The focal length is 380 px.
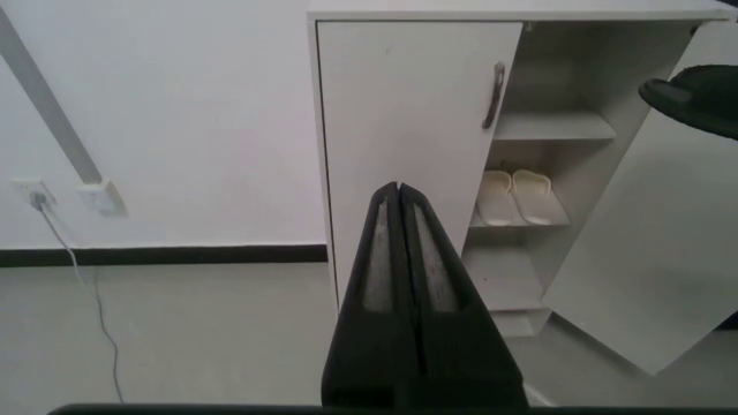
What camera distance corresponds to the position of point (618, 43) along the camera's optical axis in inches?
26.15

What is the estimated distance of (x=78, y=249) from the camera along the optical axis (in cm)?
113.9

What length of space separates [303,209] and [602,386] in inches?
35.68

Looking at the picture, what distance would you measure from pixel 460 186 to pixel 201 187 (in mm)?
694

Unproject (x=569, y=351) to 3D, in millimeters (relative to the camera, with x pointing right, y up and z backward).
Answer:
(544, -376, -1021)

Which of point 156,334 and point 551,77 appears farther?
point 156,334

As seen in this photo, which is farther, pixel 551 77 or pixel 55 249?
pixel 55 249

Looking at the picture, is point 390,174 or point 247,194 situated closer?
point 390,174

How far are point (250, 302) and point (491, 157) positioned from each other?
777 mm

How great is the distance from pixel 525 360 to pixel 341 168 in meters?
0.76

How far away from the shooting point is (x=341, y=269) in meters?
0.76

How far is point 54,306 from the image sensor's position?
1089mm

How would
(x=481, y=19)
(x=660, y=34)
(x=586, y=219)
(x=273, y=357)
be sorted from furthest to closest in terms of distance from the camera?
(x=273, y=357) → (x=586, y=219) → (x=660, y=34) → (x=481, y=19)

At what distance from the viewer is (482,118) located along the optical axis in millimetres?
548

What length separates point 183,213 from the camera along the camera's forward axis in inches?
41.67

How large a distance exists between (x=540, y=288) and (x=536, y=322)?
100 mm

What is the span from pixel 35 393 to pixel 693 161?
4.741ft

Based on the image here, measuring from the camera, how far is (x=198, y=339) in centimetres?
101.8

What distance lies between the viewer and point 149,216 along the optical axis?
105.7cm

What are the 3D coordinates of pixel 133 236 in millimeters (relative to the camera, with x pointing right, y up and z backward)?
(-693, -73, -1112)

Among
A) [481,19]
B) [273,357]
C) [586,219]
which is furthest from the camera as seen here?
[273,357]

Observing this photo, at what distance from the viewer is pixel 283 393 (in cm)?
92.1

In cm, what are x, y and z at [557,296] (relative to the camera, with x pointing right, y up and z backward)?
(44.4, -19.9, -88.6)
